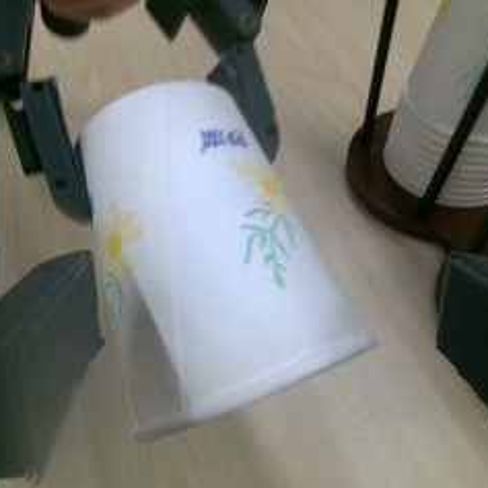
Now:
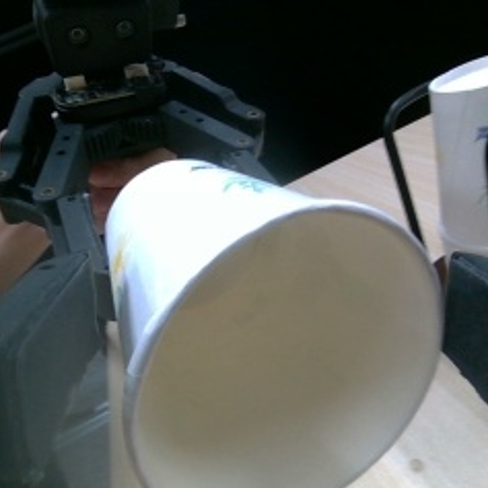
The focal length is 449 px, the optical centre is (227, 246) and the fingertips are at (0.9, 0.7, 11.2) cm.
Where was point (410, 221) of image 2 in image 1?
[375, 74]
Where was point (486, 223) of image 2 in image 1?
[458, 104]
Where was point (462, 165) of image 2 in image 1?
[468, 32]
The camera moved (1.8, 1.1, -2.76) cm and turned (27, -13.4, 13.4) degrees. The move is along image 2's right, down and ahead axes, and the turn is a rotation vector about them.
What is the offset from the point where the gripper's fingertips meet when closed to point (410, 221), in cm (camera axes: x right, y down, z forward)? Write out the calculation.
Same point in image 1: (375, 74)
Lens distortion: small
With the camera's turn undone = (375, 74) rotated by (-27, 13.4, -13.4) degrees = (464, 245)
Shift in x = 464 - 410 = 54 px
Pixels from centre = 464 - 227 = 237 px
Depth = (focal length * move right - pixels from centre * move ahead) / shift = (449 * 1.8 - 237 * (-2.76)) / 54 = (808.2 - (-654.12)) / 54 = 1462.32 / 54 = 27.1 cm
Right of the camera = (x - centre x) * depth / focal length = (410 - 227) * 27.1 / 449 = 11.0 cm
Down from the camera = (y - centre y) * depth / focal length = (221 - 246) * 27.1 / 449 = -1.5 cm
Offset = (right, down, depth) - fingertips = (11.0, -1.5, 27.1) - (0.9, 0.7, 11.2) = (10.1, -2.2, 15.9) cm
If I closed now, would that point be between the fingertips? no
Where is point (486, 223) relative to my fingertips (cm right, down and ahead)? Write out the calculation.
Same point in image 1: (458, 104)
Lens distortion: small
With the camera's turn undone = (458, 104) rotated by (-27, 13.4, -13.4) degrees = (570, 248)
Shift in x = 570 - 486 = 84 px
Pixels from centre = 570 - 227 = 343 px
Depth = (focal length * move right - pixels from centre * move ahead) / shift = (449 * 1.8 - 343 * (-2.76)) / 84 = (808.2 - (-946.68)) / 84 = 1754.88 / 84 = 20.9 cm
Right of the camera = (x - centre x) * depth / focal length = (486 - 227) * 20.9 / 449 = 12.1 cm
Down from the camera = (y - centre y) * depth / focal length = (223 - 246) * 20.9 / 449 = -1.1 cm
Offset = (right, down, depth) - fingertips = (12.1, -1.1, 20.9) - (0.9, 0.7, 11.2) = (11.2, -1.8, 9.7) cm
If I closed now, would that point be between the fingertips? no
